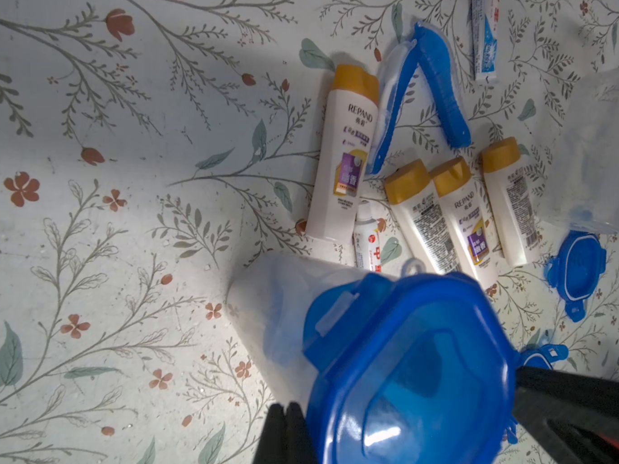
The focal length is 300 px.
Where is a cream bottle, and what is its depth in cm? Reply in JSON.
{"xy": [352, 98], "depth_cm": 21.3}
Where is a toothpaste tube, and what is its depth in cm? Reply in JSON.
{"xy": [482, 29], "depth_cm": 27.2}
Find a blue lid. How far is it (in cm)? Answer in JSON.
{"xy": [575, 270], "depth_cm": 38.3}
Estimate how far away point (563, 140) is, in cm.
33.0
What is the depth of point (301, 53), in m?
0.221
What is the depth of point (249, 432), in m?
0.234
